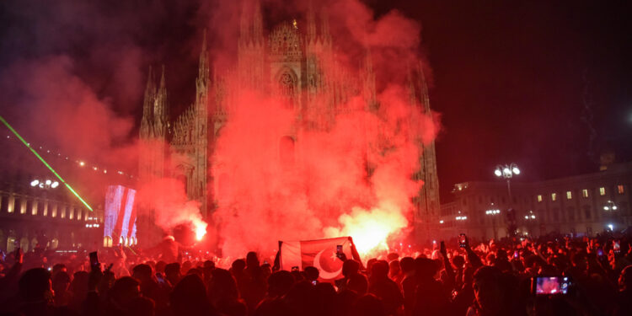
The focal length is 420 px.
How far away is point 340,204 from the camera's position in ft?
100

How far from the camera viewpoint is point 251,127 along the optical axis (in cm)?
3156

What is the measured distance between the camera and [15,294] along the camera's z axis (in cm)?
534

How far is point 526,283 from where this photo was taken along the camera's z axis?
3.54 meters

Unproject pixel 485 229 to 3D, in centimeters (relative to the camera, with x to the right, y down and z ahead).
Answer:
(2693, 1136, 6588)

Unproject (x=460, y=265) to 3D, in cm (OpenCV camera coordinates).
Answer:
(237, 177, 680)

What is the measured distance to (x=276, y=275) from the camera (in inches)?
174

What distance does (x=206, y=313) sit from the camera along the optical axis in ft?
11.7

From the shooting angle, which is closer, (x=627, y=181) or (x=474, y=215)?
(x=627, y=181)

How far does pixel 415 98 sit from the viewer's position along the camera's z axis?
35906 millimetres

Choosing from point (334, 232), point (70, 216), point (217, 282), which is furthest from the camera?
point (70, 216)

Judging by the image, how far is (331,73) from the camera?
3319 cm

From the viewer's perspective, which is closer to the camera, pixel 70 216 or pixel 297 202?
pixel 297 202

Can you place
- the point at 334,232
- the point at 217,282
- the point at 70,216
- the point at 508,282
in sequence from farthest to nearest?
1. the point at 70,216
2. the point at 334,232
3. the point at 217,282
4. the point at 508,282

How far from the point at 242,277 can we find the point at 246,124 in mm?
26340

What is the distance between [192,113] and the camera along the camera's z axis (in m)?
32.9

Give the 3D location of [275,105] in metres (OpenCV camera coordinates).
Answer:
(-3.16, -4.12, 32.78)

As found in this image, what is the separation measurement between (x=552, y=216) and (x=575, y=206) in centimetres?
452

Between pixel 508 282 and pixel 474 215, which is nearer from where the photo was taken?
pixel 508 282

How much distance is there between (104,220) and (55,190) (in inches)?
339

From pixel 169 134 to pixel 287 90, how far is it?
33.8 ft

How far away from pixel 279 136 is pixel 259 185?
444cm

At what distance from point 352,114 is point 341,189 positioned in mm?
6189
